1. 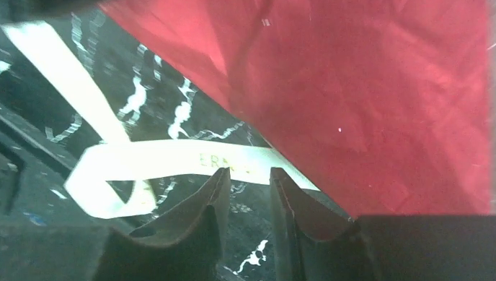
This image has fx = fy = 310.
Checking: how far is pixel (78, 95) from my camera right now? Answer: 21.9 centimetres, roughly.
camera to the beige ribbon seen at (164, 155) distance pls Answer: The depth is 21.1 centimetres.
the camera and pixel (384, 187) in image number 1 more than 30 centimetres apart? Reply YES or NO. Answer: NO.
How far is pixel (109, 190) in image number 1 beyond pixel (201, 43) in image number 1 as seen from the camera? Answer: That's about 4.6 centimetres.
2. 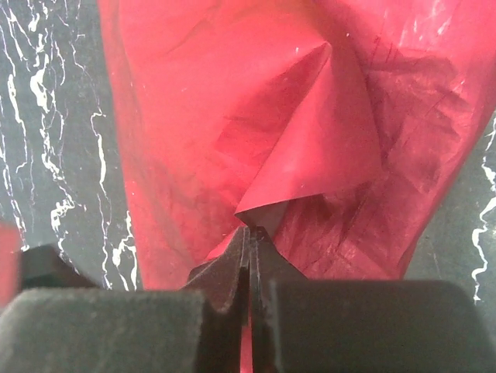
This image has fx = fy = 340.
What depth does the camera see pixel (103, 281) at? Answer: Pixel (103, 281) sits about 38.2 centimetres away.
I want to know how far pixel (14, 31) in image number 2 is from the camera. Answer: Maybe 35.4 centimetres.
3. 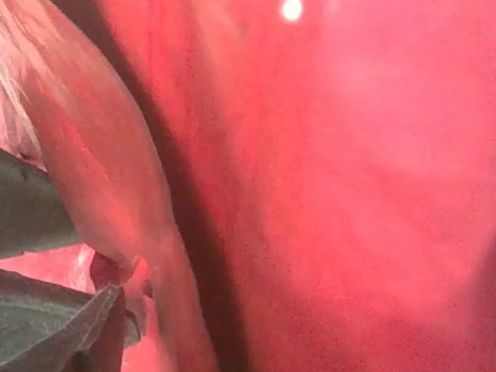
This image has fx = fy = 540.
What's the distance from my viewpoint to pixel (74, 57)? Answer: Maybe 14.4 centimetres.
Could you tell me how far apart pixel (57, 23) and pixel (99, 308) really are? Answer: Close to 7.8 centimetres.
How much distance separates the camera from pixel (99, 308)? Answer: Approximately 13.3 centimetres.
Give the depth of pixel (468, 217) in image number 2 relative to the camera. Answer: Maybe 18.5 centimetres.
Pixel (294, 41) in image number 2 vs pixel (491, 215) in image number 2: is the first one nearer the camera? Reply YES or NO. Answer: YES.
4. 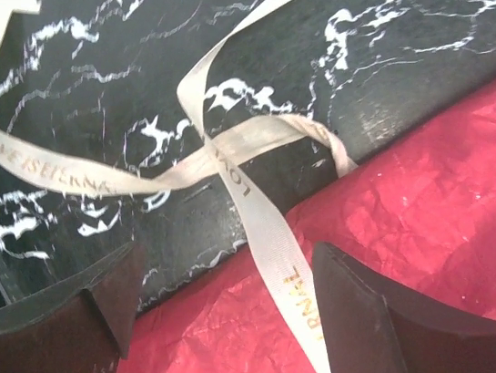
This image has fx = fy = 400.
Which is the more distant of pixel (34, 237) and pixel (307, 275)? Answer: Pixel (34, 237), by depth.
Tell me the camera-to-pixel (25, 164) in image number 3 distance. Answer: 17.4 centimetres from the camera.
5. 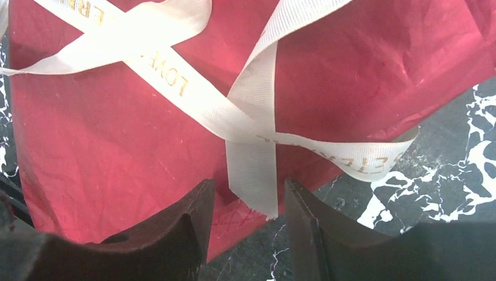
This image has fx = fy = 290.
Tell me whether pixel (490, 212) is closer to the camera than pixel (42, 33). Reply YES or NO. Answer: YES.
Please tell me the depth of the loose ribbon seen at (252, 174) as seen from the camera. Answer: The depth is 15.0 centimetres.
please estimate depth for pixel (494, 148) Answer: I'd say 14.4 centimetres.
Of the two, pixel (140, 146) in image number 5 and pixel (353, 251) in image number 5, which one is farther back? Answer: I'd go with pixel (140, 146) in image number 5.
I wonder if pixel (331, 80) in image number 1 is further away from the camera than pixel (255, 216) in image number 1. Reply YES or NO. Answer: NO.
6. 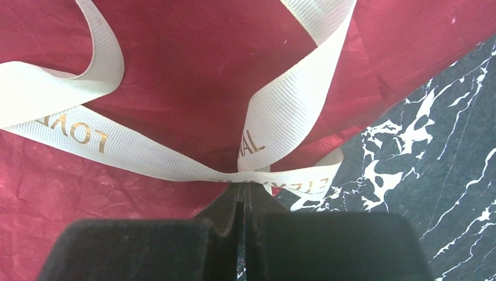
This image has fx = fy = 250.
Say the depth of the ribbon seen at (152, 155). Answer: I'd estimate 12.6 centimetres.
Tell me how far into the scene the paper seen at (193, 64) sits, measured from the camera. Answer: Estimated at 11.6 centimetres.
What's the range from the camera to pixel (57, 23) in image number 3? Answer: Roughly 14.4 centimetres from the viewpoint.
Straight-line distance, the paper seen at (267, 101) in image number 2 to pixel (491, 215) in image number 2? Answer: Estimated: 13.8 centimetres.
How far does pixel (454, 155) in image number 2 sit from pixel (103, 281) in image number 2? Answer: Somewhere around 36.7 centimetres.
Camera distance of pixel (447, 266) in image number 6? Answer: Depth: 20.3 centimetres.
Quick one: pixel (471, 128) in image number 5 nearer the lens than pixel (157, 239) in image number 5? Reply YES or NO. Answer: NO.
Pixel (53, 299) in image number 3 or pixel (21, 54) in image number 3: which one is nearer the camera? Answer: Pixel (53, 299) in image number 3, by the look of it.
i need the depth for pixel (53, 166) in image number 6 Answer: 13.1 centimetres from the camera.
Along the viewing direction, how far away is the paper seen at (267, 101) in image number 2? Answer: Roughly 15.3 centimetres.
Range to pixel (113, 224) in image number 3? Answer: It's roughly 15.3 centimetres from the lens.
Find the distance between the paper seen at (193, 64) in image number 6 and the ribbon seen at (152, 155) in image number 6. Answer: Around 4.9 centimetres.
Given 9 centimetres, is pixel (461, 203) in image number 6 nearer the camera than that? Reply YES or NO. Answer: NO.
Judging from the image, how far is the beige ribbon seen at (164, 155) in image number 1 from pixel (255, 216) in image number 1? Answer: Somewhere around 7.5 centimetres.
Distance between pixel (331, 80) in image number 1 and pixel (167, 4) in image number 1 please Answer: Best guess: 10.2 centimetres.
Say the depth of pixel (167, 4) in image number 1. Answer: It's 17.8 centimetres away.
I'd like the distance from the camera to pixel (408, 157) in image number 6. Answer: Roughly 15.6 centimetres from the viewpoint.
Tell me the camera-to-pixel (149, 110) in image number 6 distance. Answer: Pixel (149, 110) in image number 6 sits about 12.3 centimetres away.
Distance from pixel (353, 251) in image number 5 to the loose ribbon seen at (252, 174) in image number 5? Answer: They're about 10.2 centimetres apart.
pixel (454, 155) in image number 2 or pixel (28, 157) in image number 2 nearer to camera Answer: The closer one is pixel (454, 155) in image number 2.
